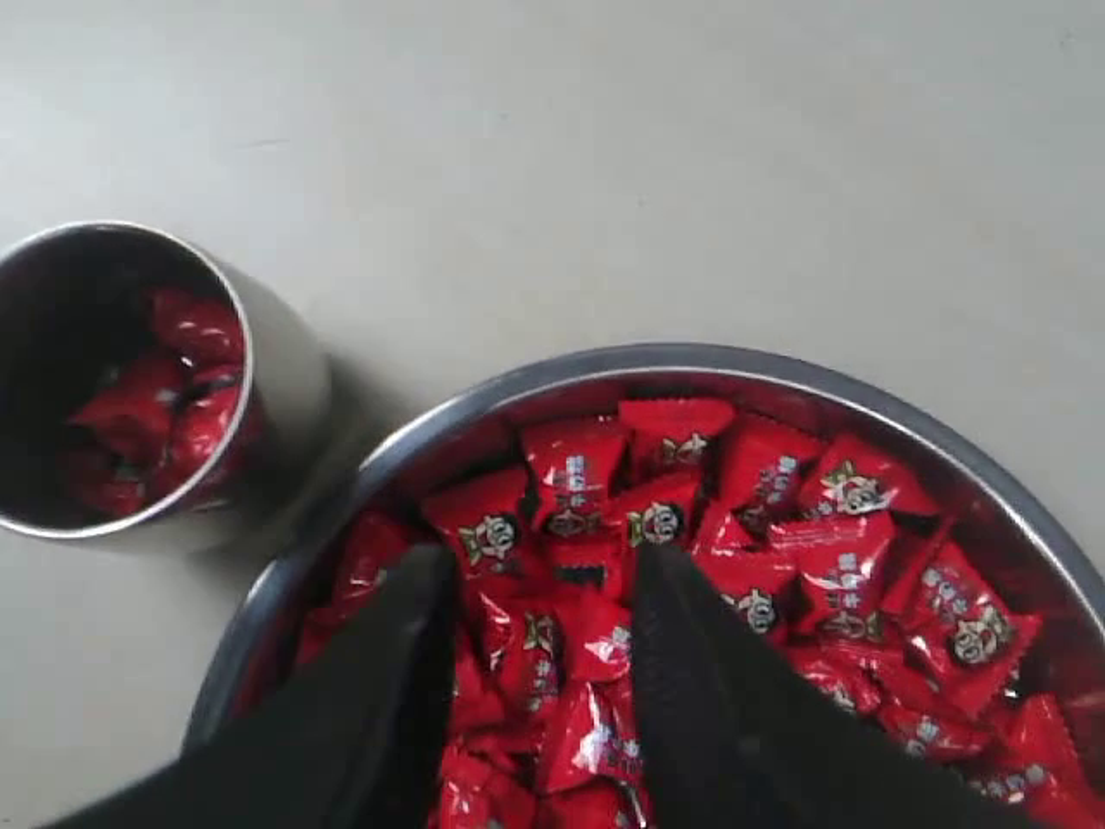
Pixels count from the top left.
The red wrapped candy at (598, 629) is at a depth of 21.8 cm.
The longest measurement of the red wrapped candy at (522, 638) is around 2.8 cm.
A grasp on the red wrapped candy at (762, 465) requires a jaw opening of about 2.2 cm.
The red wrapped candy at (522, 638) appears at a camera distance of 21.5 cm.
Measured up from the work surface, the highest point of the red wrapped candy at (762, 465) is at 2.2 cm.
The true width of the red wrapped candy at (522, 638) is 1.9 cm.
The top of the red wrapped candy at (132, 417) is 4.9 cm above the work surface.
